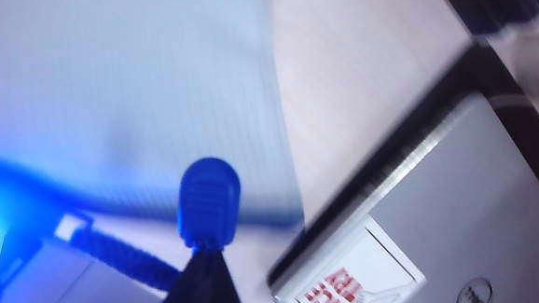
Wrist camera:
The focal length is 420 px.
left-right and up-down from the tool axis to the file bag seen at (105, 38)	left: 0.084 m and down: 0.026 m
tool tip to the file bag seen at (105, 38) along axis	0.176 m
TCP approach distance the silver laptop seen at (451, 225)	0.183 m
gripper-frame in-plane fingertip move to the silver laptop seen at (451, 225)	right: 0.169 m and down: 0.194 m
